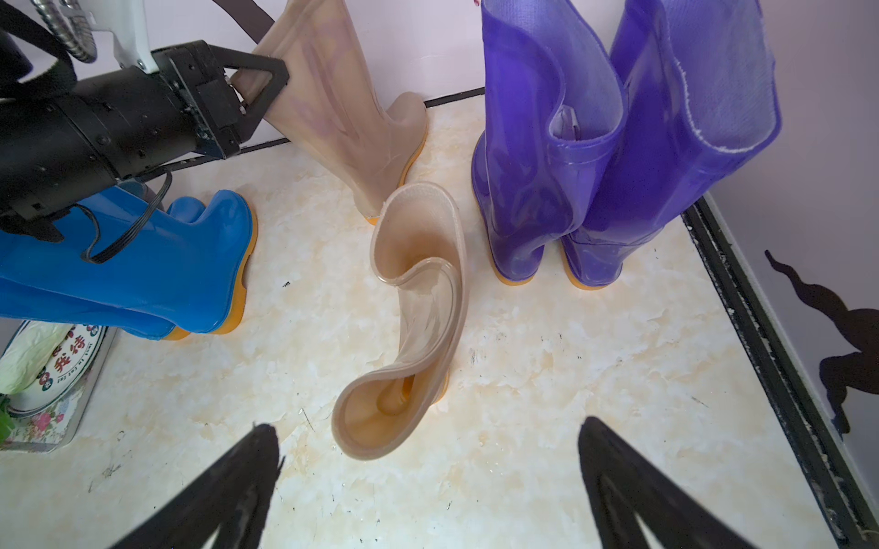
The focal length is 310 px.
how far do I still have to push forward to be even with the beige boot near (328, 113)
Approximately 28.8cm.

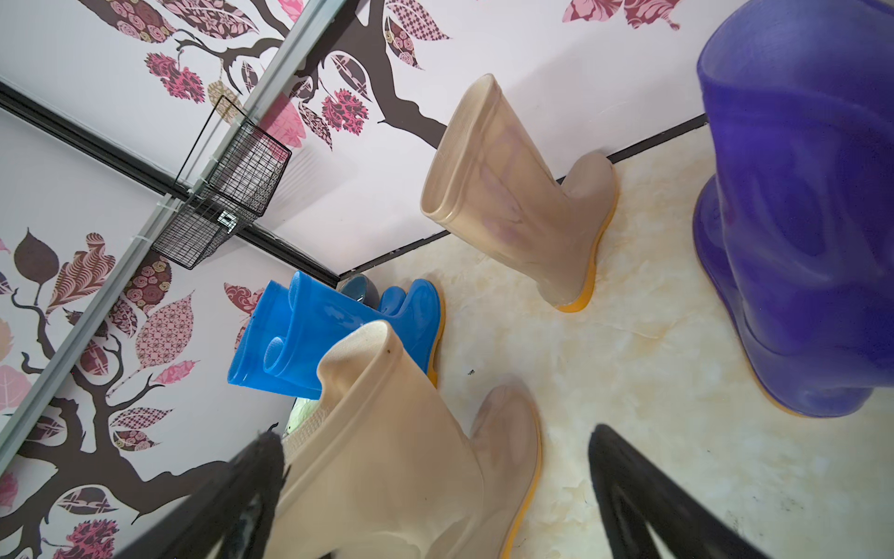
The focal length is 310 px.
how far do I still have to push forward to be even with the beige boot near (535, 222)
Approximately 26.9cm.

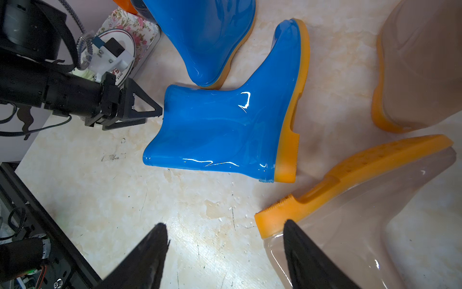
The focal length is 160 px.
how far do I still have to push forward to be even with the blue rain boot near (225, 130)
Approximately 19.0cm.

